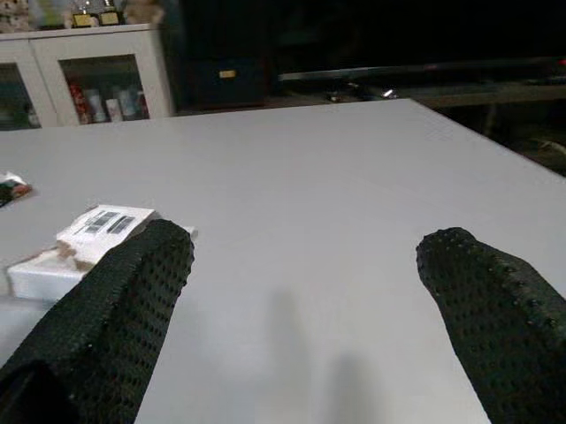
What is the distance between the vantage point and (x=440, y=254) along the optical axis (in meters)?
0.095

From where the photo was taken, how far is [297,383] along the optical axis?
17.4 cm

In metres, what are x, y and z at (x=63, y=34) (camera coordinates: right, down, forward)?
(-0.636, -0.504, 1.020)

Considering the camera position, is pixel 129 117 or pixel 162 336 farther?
pixel 129 117

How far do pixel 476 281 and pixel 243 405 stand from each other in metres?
0.130

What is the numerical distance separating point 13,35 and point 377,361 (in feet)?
4.299

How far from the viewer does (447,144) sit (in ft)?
1.538

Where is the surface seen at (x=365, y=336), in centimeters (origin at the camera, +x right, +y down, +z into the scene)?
(4.6, 7.2, 19.6)

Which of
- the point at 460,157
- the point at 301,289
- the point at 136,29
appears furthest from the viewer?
the point at 136,29

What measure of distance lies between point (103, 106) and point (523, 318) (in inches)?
53.22

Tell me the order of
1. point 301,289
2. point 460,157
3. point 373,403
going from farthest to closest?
point 460,157
point 301,289
point 373,403

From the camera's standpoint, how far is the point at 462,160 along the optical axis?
417mm

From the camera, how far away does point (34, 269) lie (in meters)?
0.237

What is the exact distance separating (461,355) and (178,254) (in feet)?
0.243

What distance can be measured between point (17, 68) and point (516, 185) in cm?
133.9

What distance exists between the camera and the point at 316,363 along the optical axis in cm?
18.4

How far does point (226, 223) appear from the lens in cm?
32.3

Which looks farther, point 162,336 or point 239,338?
point 239,338

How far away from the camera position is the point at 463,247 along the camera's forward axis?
8.5cm

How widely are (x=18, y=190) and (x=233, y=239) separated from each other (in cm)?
29.6

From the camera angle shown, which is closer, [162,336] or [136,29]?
[162,336]

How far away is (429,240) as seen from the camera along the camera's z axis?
4.01 inches

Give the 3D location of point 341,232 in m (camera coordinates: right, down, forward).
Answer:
(0.048, 0.020, 0.294)
